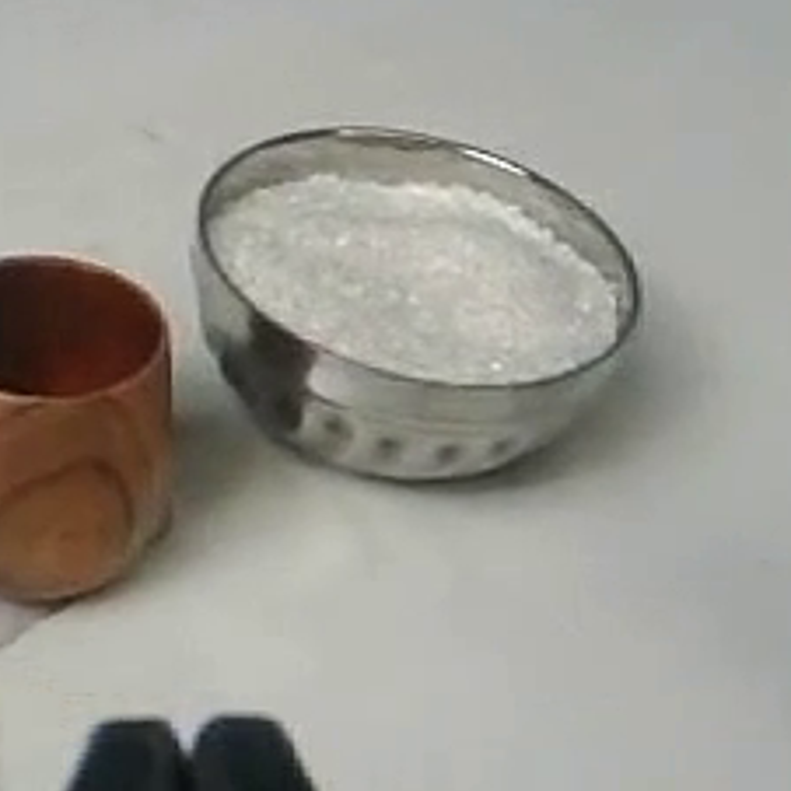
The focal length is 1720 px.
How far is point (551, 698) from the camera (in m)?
0.475
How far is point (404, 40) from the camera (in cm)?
79.0
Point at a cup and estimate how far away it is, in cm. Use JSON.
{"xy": [36, 414], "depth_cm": 42.9}
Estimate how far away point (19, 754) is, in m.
0.437
